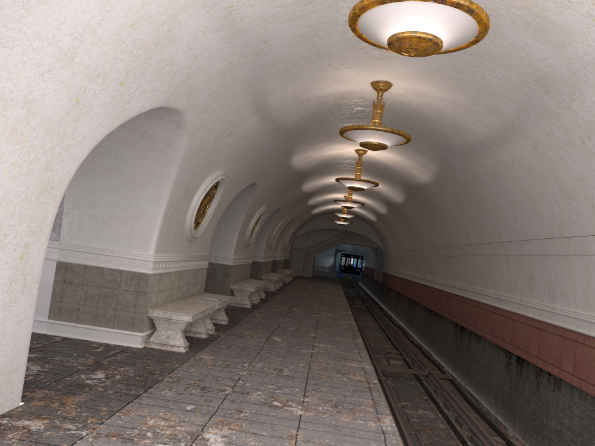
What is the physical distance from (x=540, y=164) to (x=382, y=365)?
7.35m

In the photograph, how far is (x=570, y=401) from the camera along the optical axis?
23.4 feet

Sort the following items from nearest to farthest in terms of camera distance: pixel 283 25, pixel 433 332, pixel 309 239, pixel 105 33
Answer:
pixel 105 33
pixel 283 25
pixel 433 332
pixel 309 239

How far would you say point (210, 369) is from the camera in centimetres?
643

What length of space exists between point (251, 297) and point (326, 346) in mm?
5544

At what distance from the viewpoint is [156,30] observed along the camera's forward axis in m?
4.26

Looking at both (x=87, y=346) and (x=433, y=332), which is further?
(x=433, y=332)

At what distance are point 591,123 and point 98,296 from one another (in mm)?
6187

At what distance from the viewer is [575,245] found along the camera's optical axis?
23.0 feet

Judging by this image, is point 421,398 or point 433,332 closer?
point 421,398

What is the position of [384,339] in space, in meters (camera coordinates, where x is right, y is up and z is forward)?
(3.04, -4.08, 18.97)

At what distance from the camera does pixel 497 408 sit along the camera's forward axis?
9.86 metres

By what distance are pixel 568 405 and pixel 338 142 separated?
6.67m

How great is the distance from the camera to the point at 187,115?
605cm

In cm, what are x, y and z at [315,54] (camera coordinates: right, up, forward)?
(21, 198, 636)

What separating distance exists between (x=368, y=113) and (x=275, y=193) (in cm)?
590

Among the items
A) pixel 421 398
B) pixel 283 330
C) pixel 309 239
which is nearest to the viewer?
pixel 283 330

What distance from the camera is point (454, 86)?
6953 millimetres

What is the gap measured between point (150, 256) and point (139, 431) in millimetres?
3303

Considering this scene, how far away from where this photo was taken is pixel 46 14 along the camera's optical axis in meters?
3.24

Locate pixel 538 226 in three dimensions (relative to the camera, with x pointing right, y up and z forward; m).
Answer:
(3.59, -0.05, 8.07)

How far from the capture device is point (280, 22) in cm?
529
